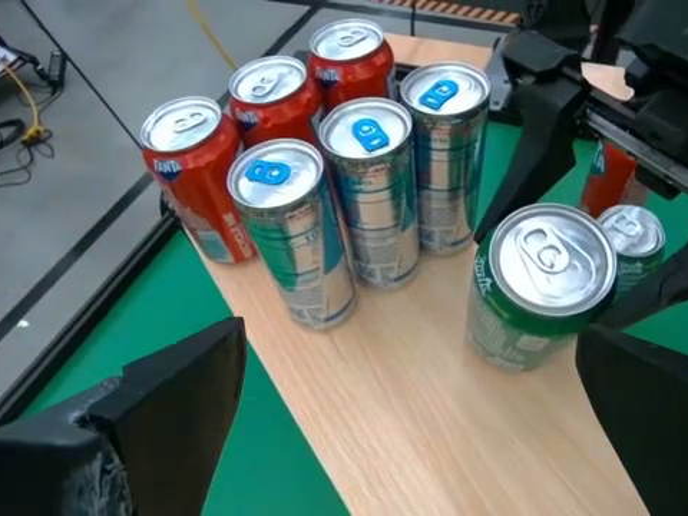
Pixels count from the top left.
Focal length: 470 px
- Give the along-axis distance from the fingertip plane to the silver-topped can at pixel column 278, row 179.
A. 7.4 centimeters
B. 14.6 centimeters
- B
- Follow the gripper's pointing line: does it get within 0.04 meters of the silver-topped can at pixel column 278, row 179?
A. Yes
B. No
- B
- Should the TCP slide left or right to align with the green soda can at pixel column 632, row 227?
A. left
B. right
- B
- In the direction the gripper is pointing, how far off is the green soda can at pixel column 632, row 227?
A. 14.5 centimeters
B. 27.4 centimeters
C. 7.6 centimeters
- B
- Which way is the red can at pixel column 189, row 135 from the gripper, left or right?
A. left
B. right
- A
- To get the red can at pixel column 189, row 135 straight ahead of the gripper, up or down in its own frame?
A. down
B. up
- B
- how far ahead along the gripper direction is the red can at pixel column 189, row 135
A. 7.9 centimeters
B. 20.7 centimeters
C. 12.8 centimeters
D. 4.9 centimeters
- B
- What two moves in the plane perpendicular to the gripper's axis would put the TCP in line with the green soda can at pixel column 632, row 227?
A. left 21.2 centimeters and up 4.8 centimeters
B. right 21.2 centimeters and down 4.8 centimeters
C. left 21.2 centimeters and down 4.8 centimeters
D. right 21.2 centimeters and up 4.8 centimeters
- B
